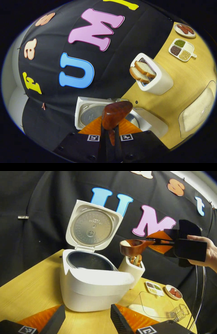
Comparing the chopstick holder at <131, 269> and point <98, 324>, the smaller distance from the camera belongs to point <98, 324>.
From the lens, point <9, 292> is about 227 millimetres away.
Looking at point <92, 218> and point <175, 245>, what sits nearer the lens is point <175, 245>.
